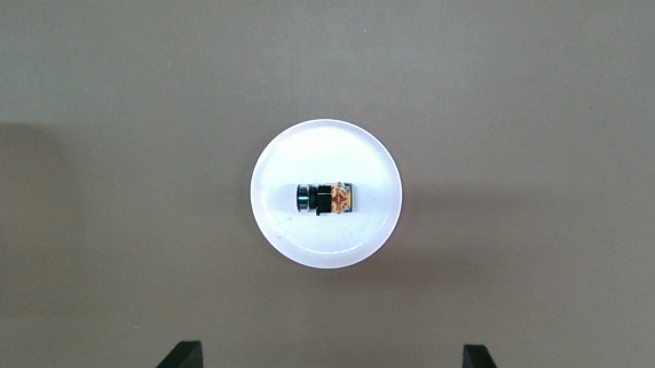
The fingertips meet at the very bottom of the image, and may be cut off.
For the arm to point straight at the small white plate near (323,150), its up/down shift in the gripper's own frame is 7.0 cm up.
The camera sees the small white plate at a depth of 54.0 cm.
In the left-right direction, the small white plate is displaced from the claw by 3.7 cm to the left.
